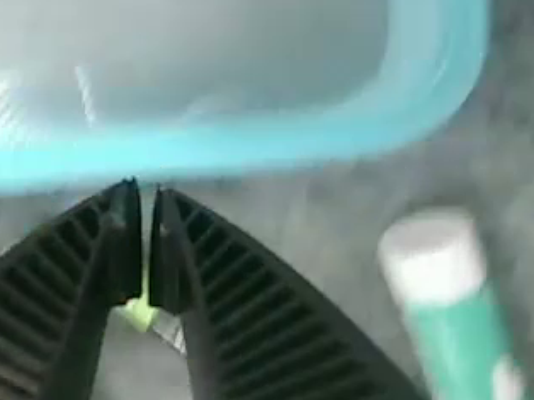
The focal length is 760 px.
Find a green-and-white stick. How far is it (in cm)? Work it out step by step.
Location: (468, 342)
Edges: (423, 374), (511, 345)
Size in pixels = sqrt((511 - 423)^2 + (374 - 345)^2) = 93 px
Actual size: about 2.0 cm
Distance from the camera = focal length * actual size / size in pixels = 760 * 2.0 / 93 = 16.3 cm
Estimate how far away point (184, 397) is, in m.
0.186
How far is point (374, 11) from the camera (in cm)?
16.7
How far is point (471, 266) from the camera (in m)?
0.160
